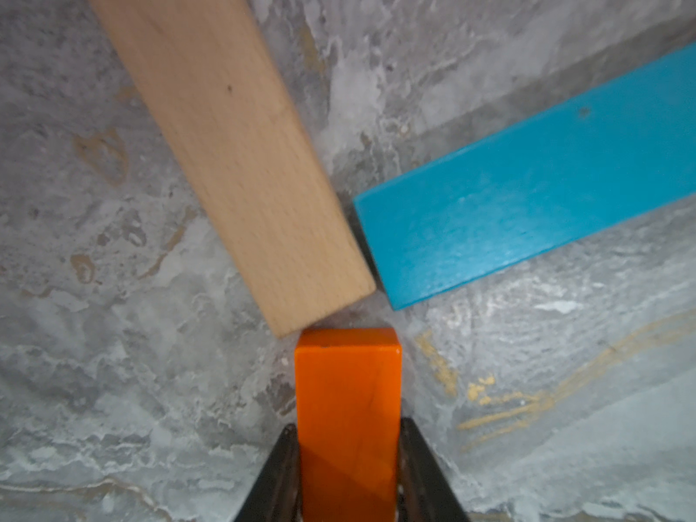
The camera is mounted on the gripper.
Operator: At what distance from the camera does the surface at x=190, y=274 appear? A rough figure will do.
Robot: From the lens, the surface at x=190, y=274 is about 87 millimetres away.
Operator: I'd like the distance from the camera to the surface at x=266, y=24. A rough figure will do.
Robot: The surface at x=266, y=24 appears at a camera distance of 74 millimetres.
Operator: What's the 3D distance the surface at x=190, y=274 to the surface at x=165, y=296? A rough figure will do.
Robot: The surface at x=190, y=274 and the surface at x=165, y=296 sit about 11 millimetres from each other.
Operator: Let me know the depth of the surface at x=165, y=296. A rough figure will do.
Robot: Looking through the camera, the surface at x=165, y=296 is about 89 millimetres away.
